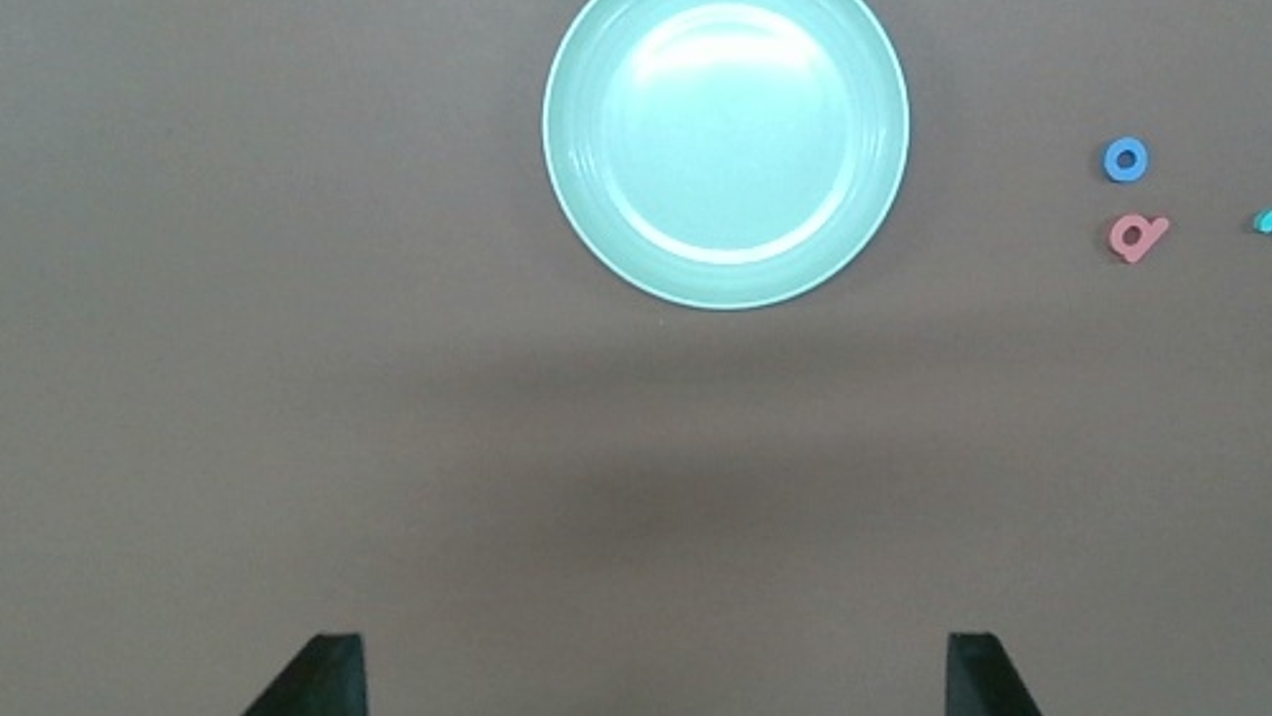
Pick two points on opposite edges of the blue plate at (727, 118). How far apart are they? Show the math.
Actual span ≈ 19.7 cm
Edges: (544, 125), (907, 125)
Span in the image = 907 - 544 = 363 px
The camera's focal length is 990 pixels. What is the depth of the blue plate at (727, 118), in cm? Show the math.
Depth = focal length * actual span / span in the image = 990 * 19.7 / 363 = 53.7 cm
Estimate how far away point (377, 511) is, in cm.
58.7
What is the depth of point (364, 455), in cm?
58.2
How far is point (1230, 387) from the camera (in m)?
0.584
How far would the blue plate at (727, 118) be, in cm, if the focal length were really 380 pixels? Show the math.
Depth = focal length * actual span / span in the image = 380 * 19.7 / 363 = 20.6 cm
